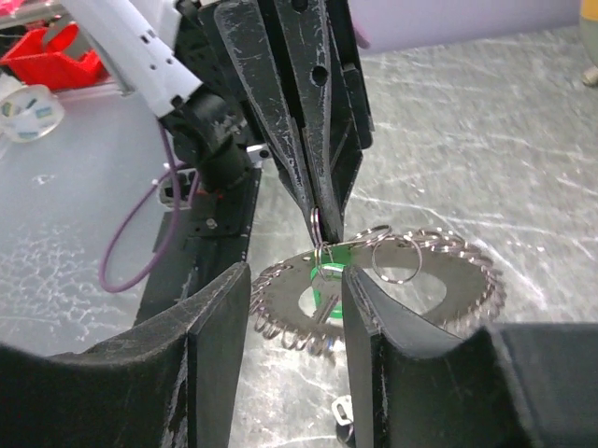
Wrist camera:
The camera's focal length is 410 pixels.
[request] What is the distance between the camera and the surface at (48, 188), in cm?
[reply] The camera is 65.2 cm from the surface at (48, 188).
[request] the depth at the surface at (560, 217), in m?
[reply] Around 0.427 m.
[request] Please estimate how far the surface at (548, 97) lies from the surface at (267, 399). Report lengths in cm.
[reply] 52.3 cm
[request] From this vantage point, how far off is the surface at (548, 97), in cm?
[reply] Depth: 53.6 cm.
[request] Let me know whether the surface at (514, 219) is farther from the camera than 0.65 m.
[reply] no
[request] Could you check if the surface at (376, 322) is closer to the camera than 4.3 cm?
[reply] no
